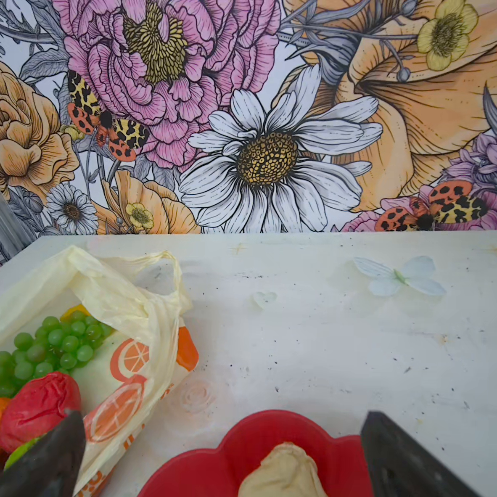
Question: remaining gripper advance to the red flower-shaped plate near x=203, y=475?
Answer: 6.5 cm

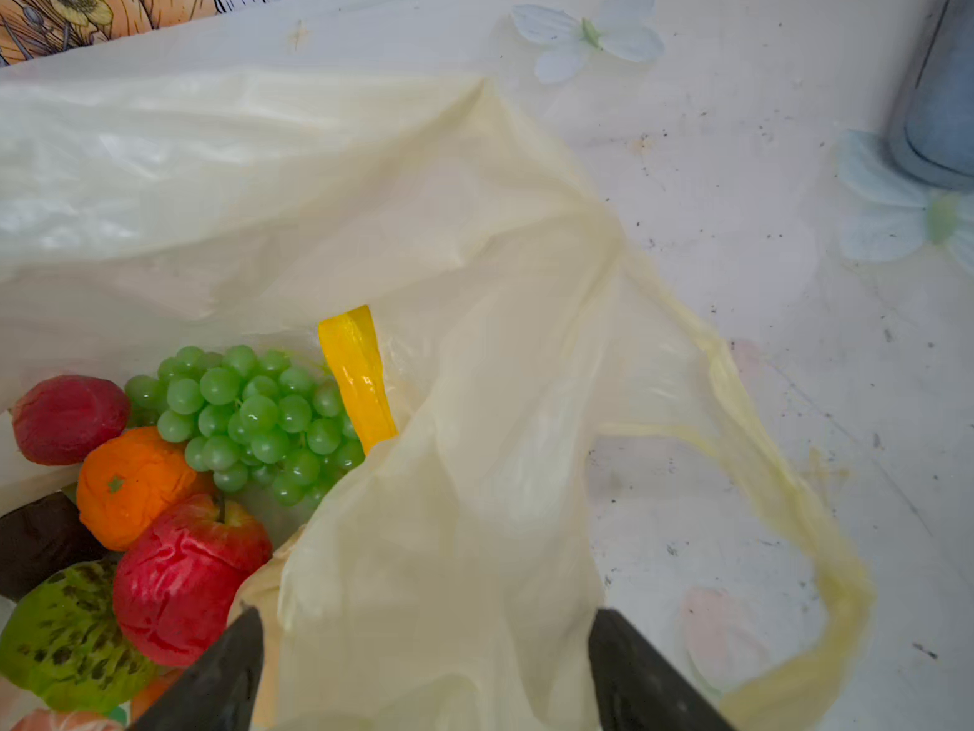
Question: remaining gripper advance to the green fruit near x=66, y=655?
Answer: 6.1 cm

